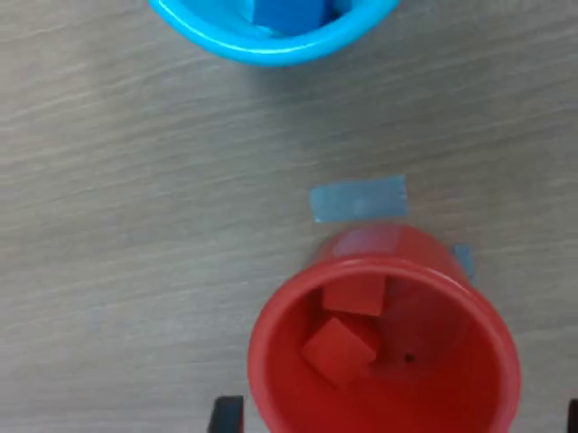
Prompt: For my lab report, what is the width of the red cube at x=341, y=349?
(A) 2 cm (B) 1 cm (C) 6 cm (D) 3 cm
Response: (D)

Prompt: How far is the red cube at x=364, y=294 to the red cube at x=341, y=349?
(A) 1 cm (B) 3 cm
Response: (B)

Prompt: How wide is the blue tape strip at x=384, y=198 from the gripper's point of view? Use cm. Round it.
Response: 2 cm

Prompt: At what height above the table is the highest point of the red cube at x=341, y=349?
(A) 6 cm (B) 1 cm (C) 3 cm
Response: (C)

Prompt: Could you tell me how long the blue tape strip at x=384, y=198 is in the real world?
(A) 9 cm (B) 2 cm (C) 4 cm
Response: (C)

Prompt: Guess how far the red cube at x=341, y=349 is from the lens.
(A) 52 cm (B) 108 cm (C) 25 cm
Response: (C)

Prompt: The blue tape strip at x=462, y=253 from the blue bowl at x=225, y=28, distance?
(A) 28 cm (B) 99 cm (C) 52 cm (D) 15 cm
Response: (D)

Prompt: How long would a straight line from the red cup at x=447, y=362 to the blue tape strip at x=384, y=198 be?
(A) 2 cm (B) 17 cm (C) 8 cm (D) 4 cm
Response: (C)

